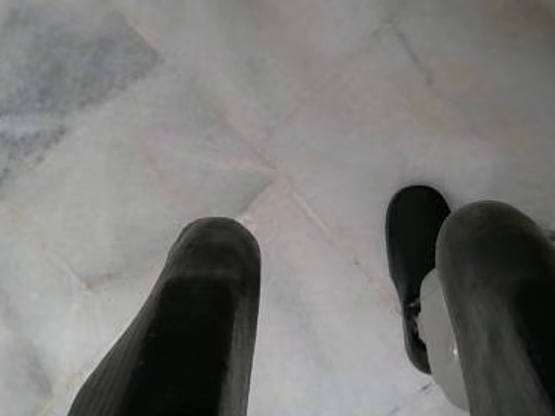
1. Judge whether the point at column 337, row 192 lies more than 1500 millimeters away from the camera. (yes/no)
No.
2. Tell me the distance from the viewpoint to the point at column 326, row 208.
641 millimeters.
3. Find the real distance, not the image one, between the point at column 398, row 403 and the point at column 75, row 129.
459 millimeters.
4. What's the distance to the point at column 75, row 129 from the camera position?
679 millimeters.
5. Distance between the point at column 157, row 208 and the point at column 337, row 192 please
196 millimeters.
6. What is the direct line distance between the point at column 326, row 208 and the point at column 6, row 274?
373 millimeters.
